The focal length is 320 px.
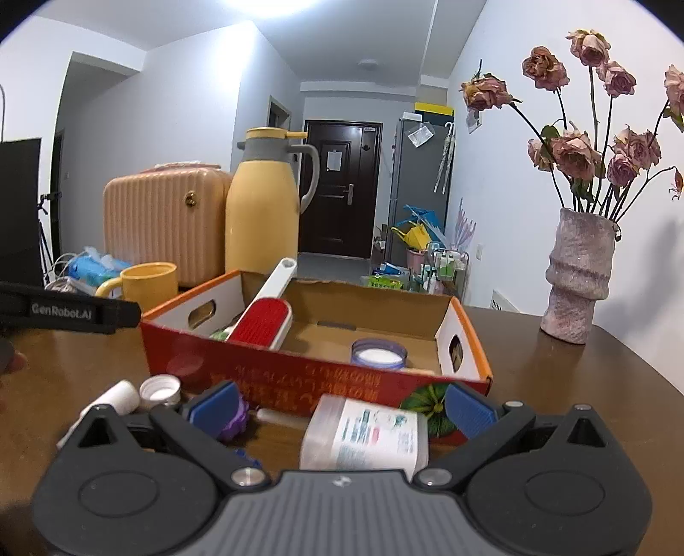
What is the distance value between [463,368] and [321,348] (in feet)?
0.61

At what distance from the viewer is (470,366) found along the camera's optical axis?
0.28 meters

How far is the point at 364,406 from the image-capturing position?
231 millimetres

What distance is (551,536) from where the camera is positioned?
3.4 cm

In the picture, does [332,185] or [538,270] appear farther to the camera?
[332,185]

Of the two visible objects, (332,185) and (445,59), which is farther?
(332,185)

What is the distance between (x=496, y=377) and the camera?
36.9 cm

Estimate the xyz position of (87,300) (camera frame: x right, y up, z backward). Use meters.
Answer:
(-0.133, 0.004, -0.126)

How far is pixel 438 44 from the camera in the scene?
2.12 meters

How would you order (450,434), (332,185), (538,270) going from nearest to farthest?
(450,434) → (538,270) → (332,185)

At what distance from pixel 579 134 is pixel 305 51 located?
3852 mm

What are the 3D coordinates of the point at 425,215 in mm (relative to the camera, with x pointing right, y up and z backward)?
(694, 795, -2565)

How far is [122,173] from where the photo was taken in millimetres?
2619

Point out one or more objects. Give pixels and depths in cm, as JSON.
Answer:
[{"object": "white bottle", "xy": [122, 395], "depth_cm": 22.6}, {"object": "white label", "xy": [367, 436], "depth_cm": 20.1}]

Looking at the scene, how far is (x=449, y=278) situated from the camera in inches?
77.98

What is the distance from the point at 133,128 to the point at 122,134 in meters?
0.18

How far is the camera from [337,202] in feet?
15.11

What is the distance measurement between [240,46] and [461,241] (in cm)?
270.2
